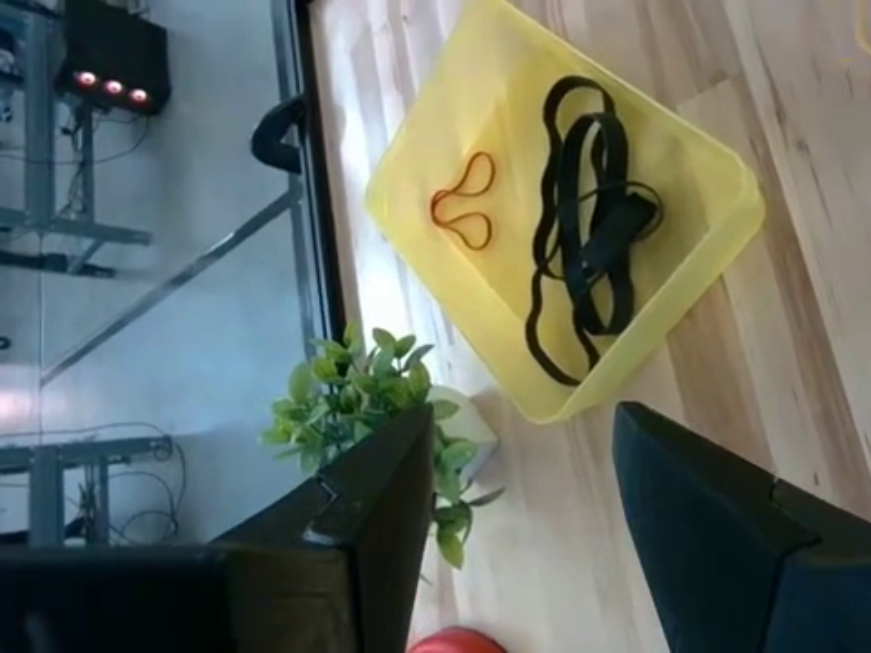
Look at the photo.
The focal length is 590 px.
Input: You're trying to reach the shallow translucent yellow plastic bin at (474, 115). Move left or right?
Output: left
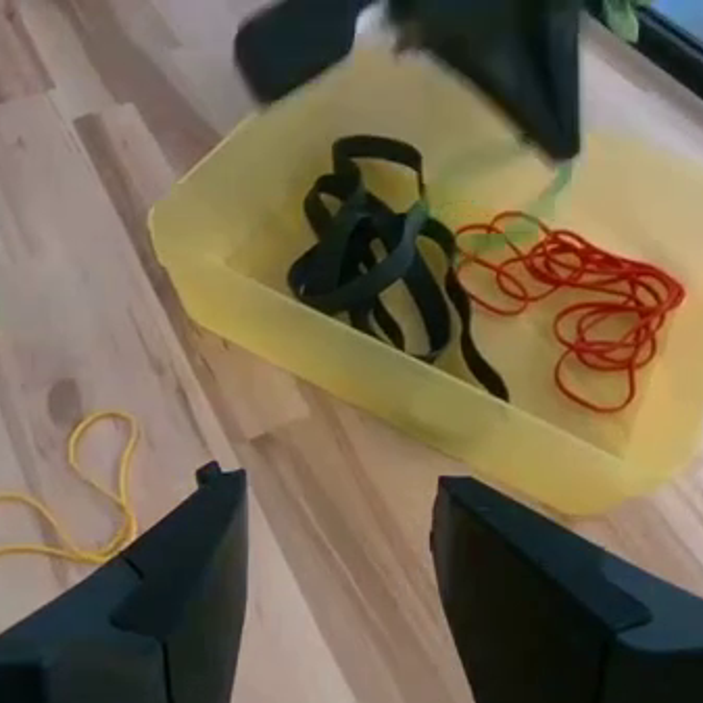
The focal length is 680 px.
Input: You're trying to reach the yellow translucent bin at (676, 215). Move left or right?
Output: right
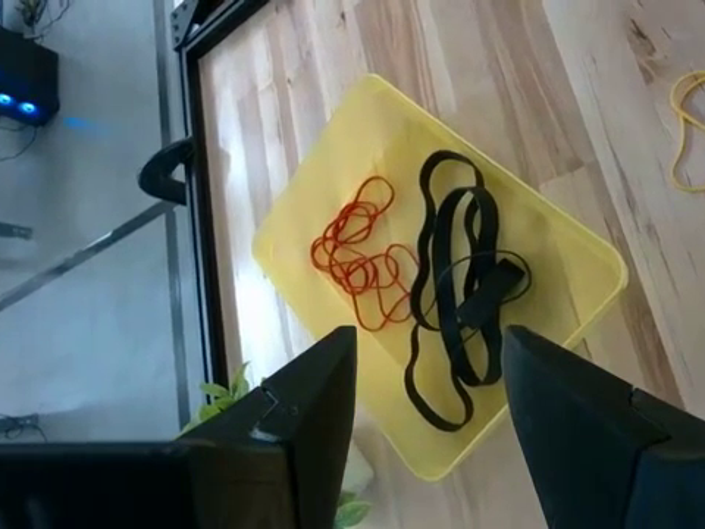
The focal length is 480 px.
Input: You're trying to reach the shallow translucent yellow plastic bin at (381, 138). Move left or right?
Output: left
